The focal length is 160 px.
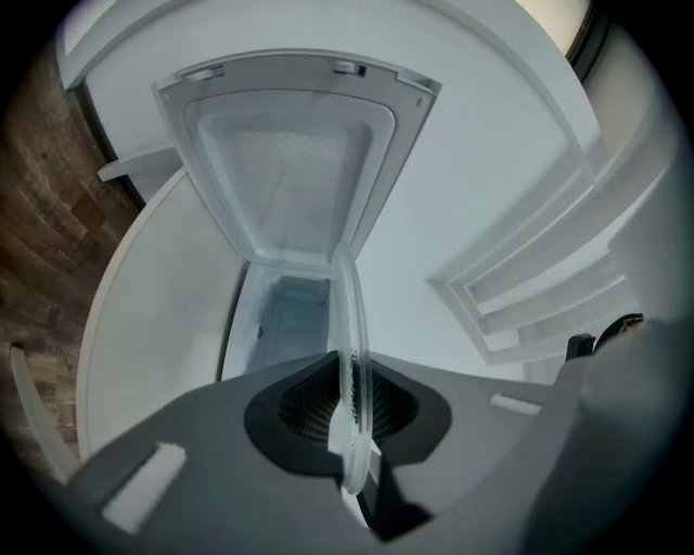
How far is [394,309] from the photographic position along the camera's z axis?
784 mm

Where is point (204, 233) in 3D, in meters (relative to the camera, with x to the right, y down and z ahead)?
(-0.215, -0.063, 0.200)

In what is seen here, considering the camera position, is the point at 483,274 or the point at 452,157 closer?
the point at 452,157

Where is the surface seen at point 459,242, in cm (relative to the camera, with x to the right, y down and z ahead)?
(49.2, -14.3, 62.2)

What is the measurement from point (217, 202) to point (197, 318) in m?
0.18

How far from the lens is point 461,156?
1.053 feet

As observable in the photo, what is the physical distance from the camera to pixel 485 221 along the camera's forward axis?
50.5cm

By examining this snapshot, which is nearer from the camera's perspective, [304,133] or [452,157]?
[304,133]

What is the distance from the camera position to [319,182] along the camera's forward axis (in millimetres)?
173

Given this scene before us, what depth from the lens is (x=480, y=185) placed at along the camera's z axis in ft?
1.26

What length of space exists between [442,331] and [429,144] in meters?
0.86

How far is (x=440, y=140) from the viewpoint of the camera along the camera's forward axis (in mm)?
296

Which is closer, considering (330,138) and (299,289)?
(330,138)

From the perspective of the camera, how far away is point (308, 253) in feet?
1.02

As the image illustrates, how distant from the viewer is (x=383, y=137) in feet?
0.37

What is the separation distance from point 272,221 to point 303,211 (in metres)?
0.06

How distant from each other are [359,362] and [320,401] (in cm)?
3.5

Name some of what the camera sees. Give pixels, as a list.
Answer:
- plate [348, 324]
